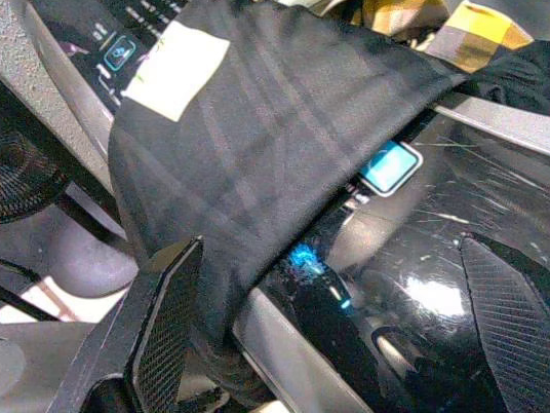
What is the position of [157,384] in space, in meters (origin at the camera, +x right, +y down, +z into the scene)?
(-0.022, 0.033, 0.079)

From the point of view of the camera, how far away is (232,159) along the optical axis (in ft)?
0.512

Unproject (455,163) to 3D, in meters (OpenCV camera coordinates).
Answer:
(0.060, -0.014, 0.135)

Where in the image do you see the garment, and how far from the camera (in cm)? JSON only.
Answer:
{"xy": [259, 127], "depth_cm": 15.7}

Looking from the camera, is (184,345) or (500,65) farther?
(500,65)

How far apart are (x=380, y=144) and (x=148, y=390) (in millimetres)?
100

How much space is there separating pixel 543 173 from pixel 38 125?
2.080 feet

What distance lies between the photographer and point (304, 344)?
12.8 centimetres

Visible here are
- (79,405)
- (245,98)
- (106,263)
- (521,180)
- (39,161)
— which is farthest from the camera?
(106,263)

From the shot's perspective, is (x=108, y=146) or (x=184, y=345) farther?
(x=108, y=146)

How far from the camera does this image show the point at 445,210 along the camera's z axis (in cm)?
12.9

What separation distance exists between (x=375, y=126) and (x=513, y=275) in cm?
6.9

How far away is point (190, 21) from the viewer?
0.676 feet

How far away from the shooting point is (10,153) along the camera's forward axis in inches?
30.75

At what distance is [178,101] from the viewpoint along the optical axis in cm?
18.5

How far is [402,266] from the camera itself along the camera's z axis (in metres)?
0.125

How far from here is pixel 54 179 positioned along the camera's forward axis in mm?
846

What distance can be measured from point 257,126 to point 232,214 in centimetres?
3.5
